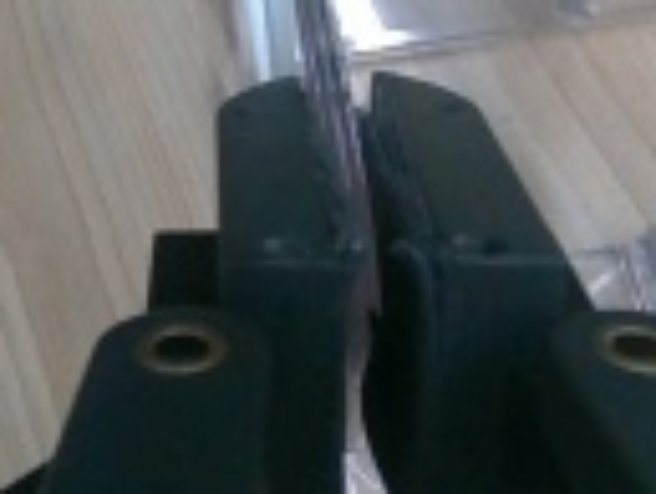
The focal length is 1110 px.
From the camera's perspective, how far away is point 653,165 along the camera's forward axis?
0.25 m

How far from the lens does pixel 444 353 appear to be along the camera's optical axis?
84 mm

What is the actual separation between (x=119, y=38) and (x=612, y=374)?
0.20 m

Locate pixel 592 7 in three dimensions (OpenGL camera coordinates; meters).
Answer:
(0.063, 0.057, -0.265)

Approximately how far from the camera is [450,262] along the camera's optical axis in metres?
0.08

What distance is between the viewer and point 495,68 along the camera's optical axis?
25.9 centimetres

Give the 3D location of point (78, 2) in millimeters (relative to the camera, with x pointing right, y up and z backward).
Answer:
(-61, 59, -260)

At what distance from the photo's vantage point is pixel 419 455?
3.45 inches

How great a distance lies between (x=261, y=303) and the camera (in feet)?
0.27

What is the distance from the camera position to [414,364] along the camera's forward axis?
8.6 cm

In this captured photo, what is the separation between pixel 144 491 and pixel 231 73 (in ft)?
0.66

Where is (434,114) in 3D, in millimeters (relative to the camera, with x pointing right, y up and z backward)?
(11, 13, -111)

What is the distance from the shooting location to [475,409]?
0.09 m

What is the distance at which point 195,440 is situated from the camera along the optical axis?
0.221 ft
